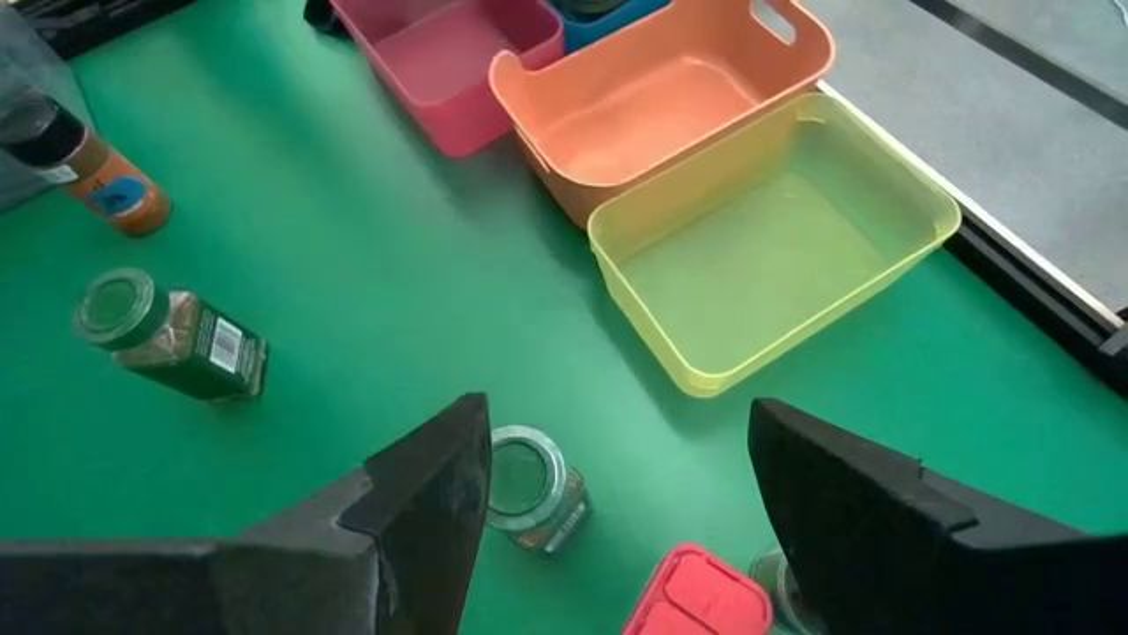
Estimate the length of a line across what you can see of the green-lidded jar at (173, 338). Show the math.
Real size ≈ 5.4 cm
Edge pixels: (156, 379), (193, 293)
Apparent size = sqrt((193 - 156)^2 + (379 - 293)^2) = 94 px
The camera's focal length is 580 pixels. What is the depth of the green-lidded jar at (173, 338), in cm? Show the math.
Distance from the camera = focal length * real size / apparent size = 580 * 5.4 / 94 = 33.3 cm
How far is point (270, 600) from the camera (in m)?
0.04
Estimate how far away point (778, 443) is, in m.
0.10
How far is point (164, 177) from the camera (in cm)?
47.9
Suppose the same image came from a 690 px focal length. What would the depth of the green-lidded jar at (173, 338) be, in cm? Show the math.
Distance from the camera = focal length * real size / apparent size = 690 * 5.4 / 94 = 39.6 cm
